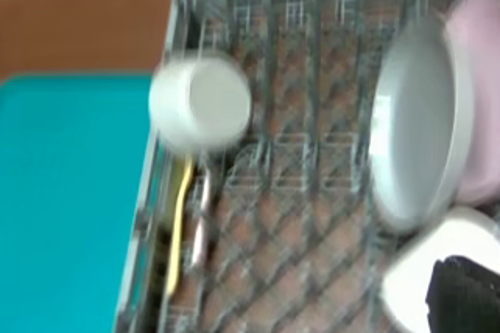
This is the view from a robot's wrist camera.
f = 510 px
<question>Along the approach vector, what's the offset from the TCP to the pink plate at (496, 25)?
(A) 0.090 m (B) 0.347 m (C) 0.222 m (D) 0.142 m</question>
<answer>(B)</answer>
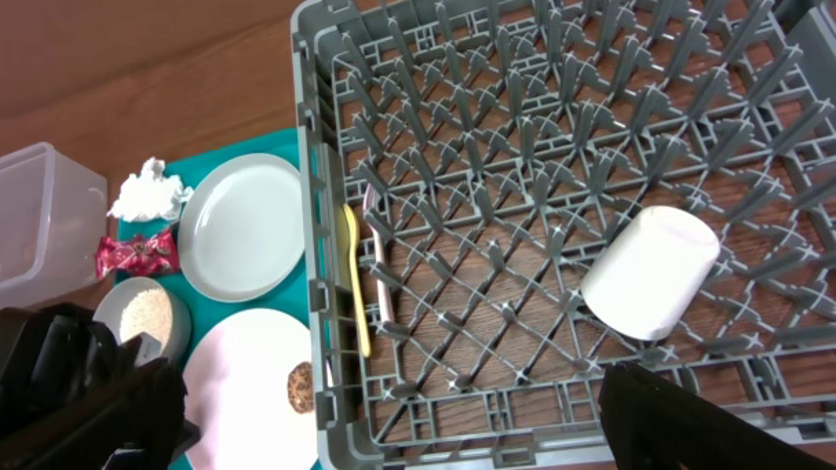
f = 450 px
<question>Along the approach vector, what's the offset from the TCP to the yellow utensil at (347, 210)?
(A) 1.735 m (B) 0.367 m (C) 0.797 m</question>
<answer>(B)</answer>
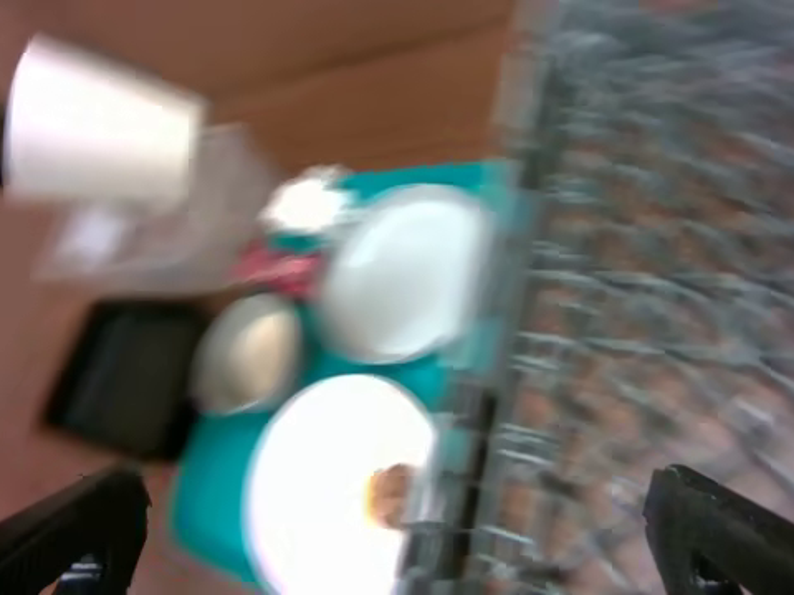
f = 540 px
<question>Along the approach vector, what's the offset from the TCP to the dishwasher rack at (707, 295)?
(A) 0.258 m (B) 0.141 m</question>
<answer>(A)</answer>
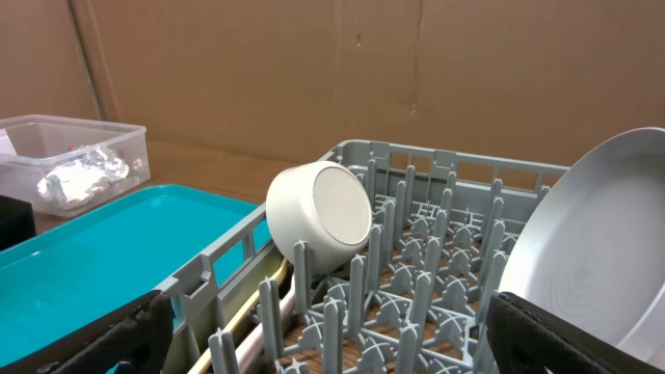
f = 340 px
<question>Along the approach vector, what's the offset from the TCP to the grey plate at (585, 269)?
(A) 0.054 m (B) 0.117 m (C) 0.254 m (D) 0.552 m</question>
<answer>(B)</answer>
